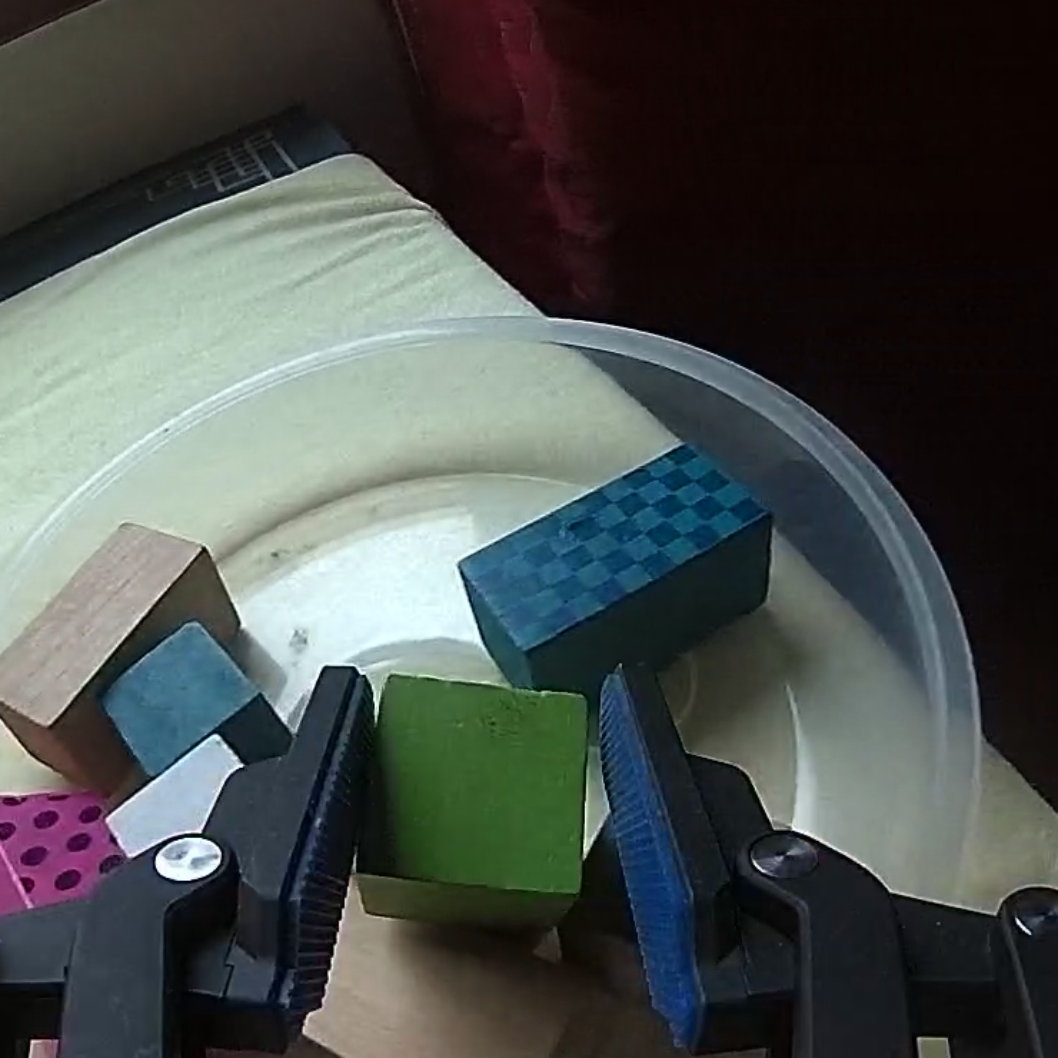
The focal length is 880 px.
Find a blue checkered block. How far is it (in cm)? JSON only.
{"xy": [616, 566], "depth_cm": 17.0}
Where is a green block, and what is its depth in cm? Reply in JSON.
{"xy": [481, 781], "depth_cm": 10.4}
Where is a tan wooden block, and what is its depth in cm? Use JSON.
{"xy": [445, 1045], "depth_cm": 10.9}
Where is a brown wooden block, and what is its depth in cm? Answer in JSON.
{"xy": [102, 645], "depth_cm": 17.7}
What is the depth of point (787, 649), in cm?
18.4
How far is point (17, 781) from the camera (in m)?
0.187
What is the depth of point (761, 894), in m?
0.073
